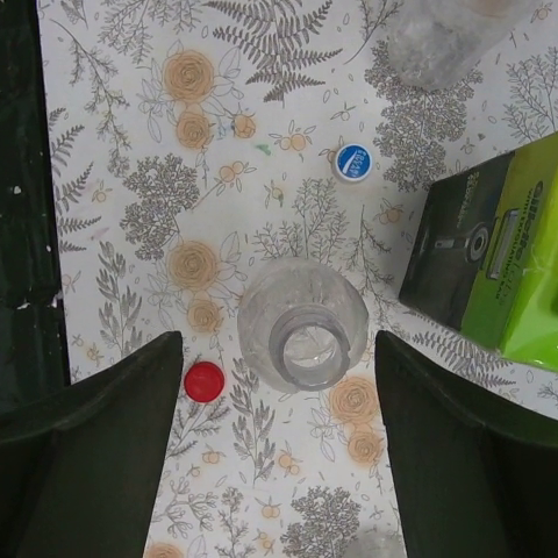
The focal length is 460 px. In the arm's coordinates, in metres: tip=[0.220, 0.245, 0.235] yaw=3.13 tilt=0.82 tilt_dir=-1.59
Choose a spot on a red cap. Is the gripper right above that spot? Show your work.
Red cap: pixel (202, 383)
Going straight down, the gripper lands at: (278, 292)
Error right in the picture: about -0.060 m
Error up in the picture: about -0.073 m
Picture right, in the arm's axes = (cos(yaw), sin(yaw)) = (cos(3.13), sin(3.13)) = (-1.000, 0.012)
Picture up, in the arm's axes = (-sin(yaw), cos(yaw)) = (-0.012, -1.000)
Move = error right * picture right + error up * picture up = -0.060 * (-1.000, 0.012) + (-0.073) * (-0.012, -1.000) = (0.061, 0.072) m
New position = tip + move = (0.220, 0.245) + (0.061, 0.072) = (0.281, 0.317) m
Distance to move = sqrt(0.061^2 + 0.072^2) = 0.094 m
Lined up (within 0.02 m)? 0.094 >= 0.02, so no
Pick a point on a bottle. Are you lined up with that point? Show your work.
Bottle: pixel (437, 37)
Going straight down, the gripper lands at: (278, 292)
Error right in the picture: about 0.122 m
Error up in the picture: about 0.198 m
Picture right, in the arm's axes = (cos(yaw), sin(yaw)) = (cos(3.13), sin(3.13)) = (-1.000, 0.012)
Picture up, in the arm's axes = (-sin(yaw), cos(yaw)) = (-0.012, -1.000)
Move = error right * picture right + error up * picture up = 0.122 * (-1.000, 0.012) + 0.198 * (-0.012, -1.000) = (-0.124, -0.197) m
New position = tip + move = (0.220, 0.245) + (-0.124, -0.197) = (0.096, 0.048) m
Distance to move = sqrt((-0.124)^2 + (-0.197)^2) = 0.233 m
Lined up (within 0.02 m)? 0.233 >= 0.02, so no
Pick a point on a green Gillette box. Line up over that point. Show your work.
Green Gillette box: pixel (533, 256)
Going straight down, the gripper lands at: (278, 292)
Error right in the picture: about 0.103 m
Error up in the picture: about 0.028 m
Picture right, in the arm's axes = (cos(yaw), sin(yaw)) = (cos(3.13), sin(3.13)) = (-1.000, 0.012)
Picture up, in the arm's axes = (-sin(yaw), cos(yaw)) = (-0.012, -1.000)
Move = error right * picture right + error up * picture up = 0.103 * (-1.000, 0.012) + 0.028 * (-0.012, -1.000) = (-0.103, -0.027) m
New position = tip + move = (0.220, 0.245) + (-0.103, -0.027) = (0.117, 0.218) m
Distance to move = sqrt((-0.103)^2 + (-0.027)^2) = 0.106 m
Lined up before the move (within 0.02 m)? 0.106 >= 0.02, so no
